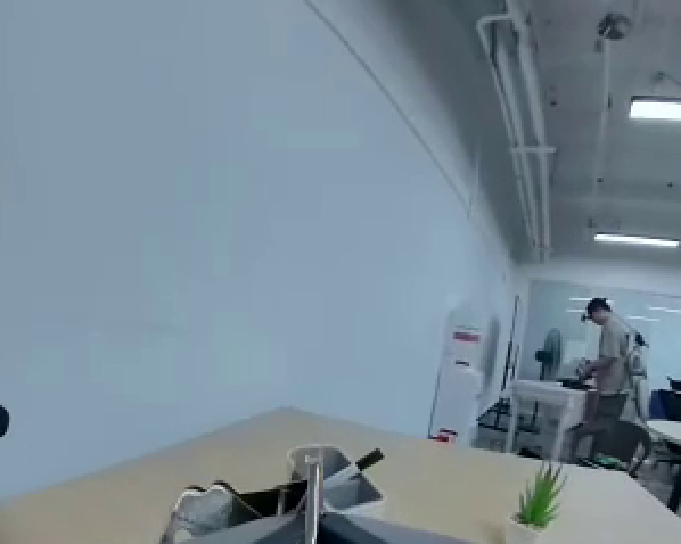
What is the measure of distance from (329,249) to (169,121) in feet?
2.26

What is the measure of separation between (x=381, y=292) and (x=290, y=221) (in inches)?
27.02

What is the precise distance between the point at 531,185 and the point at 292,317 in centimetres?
344.3

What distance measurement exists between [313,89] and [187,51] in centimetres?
50.2

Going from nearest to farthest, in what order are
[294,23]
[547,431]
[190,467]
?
[190,467] → [294,23] → [547,431]

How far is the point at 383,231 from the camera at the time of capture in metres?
1.64

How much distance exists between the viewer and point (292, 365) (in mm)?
1098

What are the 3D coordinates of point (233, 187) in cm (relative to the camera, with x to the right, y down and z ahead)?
(-28.1, -23.1, 90.4)

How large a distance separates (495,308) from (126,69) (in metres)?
4.58

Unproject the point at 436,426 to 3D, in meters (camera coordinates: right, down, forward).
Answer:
(0.763, 1.179, 2.446)

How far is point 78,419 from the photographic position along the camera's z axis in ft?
1.75

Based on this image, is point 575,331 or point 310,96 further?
point 575,331

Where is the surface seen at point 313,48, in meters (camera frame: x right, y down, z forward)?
(-0.089, -0.812, 1.182)

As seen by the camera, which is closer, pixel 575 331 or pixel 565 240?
pixel 575 331

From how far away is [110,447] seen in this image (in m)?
0.58

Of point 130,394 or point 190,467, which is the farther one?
point 130,394

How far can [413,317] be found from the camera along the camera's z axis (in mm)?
1997

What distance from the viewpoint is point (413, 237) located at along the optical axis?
1.95 metres

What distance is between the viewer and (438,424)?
2.45m

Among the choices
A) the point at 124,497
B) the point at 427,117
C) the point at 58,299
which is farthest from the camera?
the point at 427,117

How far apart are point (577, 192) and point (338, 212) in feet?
16.80

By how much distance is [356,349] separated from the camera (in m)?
1.45

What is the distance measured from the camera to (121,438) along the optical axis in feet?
1.99
